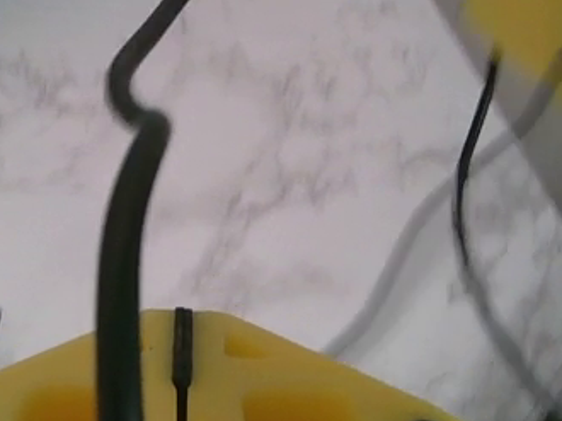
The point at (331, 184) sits 45.5 cm from the camera.
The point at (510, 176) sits 58.8 cm from the camera.
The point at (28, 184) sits 32.1 cm from the camera.
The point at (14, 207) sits 31.4 cm from the camera.
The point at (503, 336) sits 52.2 cm from the camera.
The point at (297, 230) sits 42.5 cm from the camera.
